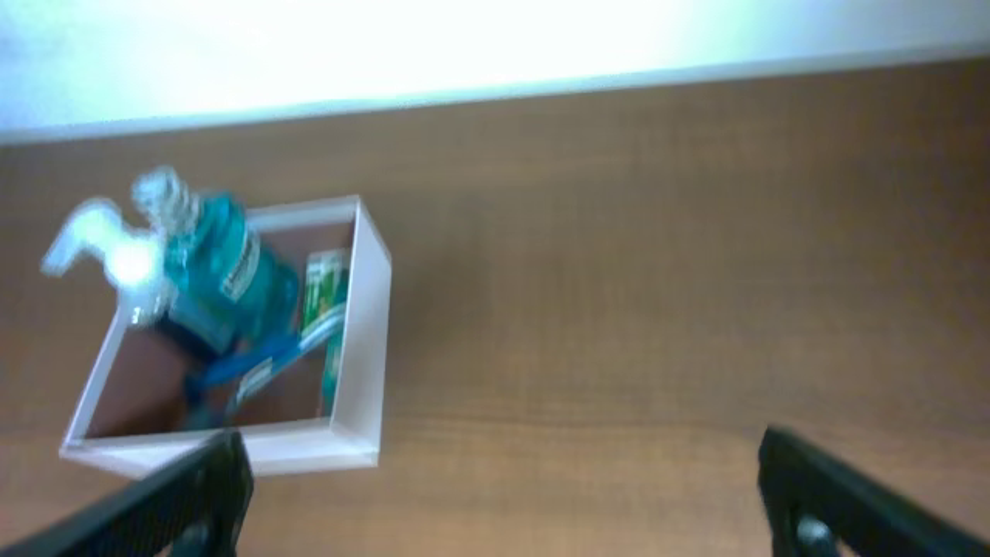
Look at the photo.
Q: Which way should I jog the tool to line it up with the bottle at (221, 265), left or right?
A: left
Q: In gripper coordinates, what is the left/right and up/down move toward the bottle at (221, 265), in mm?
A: left 208 mm and down 80 mm
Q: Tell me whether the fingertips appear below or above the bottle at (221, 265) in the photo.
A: below
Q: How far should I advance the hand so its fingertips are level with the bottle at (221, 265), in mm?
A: approximately 278 mm
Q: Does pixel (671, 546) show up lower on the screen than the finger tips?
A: yes
